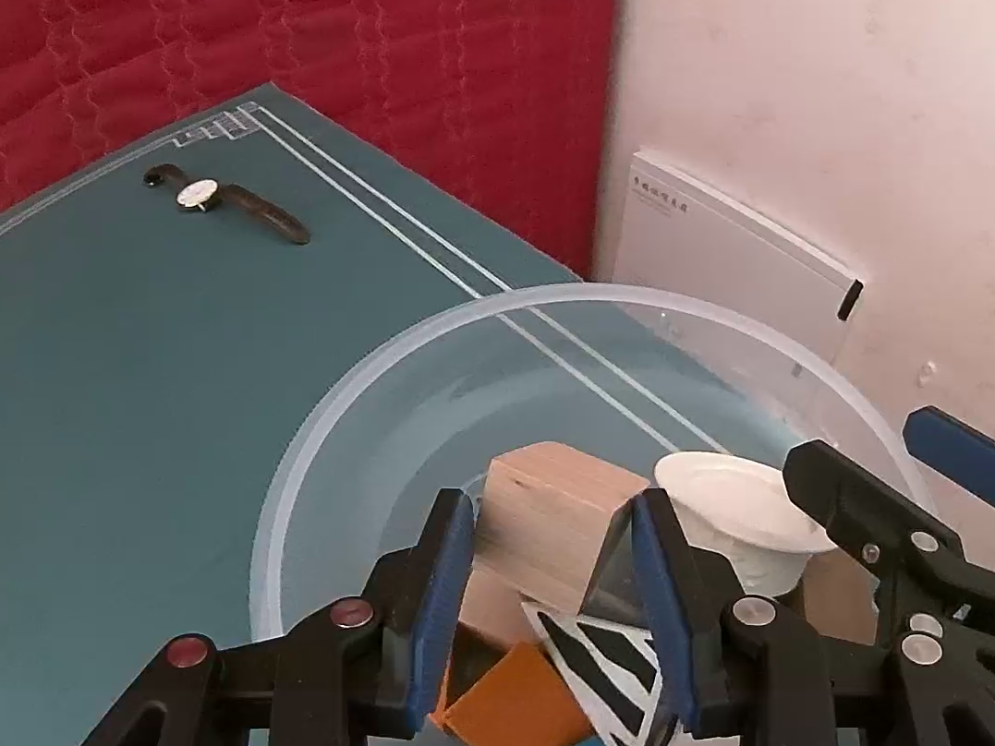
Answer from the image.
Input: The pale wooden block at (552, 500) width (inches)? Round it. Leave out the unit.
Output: 1
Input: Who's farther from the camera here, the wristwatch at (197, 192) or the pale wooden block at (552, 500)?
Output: wristwatch
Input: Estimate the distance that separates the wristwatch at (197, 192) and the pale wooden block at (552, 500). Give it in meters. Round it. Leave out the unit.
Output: 0.33
